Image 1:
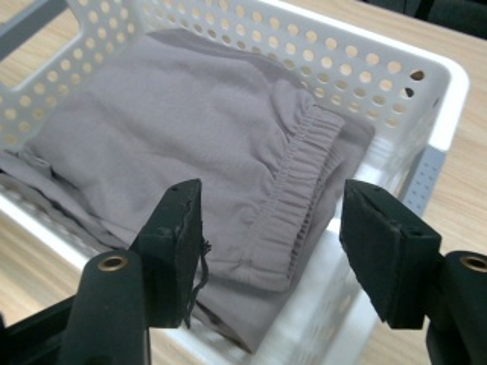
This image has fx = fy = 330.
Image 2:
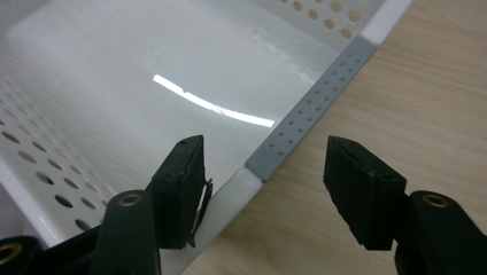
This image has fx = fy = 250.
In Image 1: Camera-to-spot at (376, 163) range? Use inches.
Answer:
10.2 inches.
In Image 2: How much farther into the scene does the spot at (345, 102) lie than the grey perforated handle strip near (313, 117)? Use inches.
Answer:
3.9 inches.
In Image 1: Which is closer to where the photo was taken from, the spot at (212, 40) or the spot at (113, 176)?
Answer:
The spot at (113, 176).
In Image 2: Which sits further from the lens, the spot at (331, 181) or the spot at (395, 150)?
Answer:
The spot at (395, 150).
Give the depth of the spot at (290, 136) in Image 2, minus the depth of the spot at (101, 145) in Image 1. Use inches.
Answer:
-6.0 inches.
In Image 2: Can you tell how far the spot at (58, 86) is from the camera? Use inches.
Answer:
8.6 inches.
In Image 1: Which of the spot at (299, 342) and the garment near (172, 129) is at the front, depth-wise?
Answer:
The spot at (299, 342).
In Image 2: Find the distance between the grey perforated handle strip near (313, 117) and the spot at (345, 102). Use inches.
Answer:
4.5 inches.
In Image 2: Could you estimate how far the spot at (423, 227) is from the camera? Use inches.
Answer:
2.2 inches.
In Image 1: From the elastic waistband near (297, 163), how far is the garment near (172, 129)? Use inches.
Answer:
3.9 inches.
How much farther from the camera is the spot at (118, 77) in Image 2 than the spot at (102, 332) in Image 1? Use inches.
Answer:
6.5 inches.
